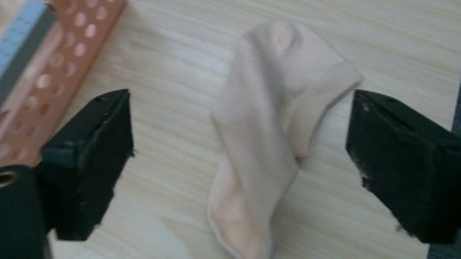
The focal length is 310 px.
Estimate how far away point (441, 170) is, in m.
0.061
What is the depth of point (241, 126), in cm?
20.1
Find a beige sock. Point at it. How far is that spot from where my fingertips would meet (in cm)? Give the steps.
Where the fingertips would meet: pixel (236, 106), depth ≈ 11.2 cm
Beige sock: pixel (291, 77), depth ≈ 21.0 cm
Ahead = object depth − fingertip depth = 21.0 − 11.2 = 9.8 cm
Right of the fingertips ≈ 4.5 cm
Down from the fingertips ≈ -1.4 cm
Total distance = √(ahead² + right² + down²) = √(9.8² + 4.5² + (-1.4)²) = 10.9 cm
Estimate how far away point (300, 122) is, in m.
0.199
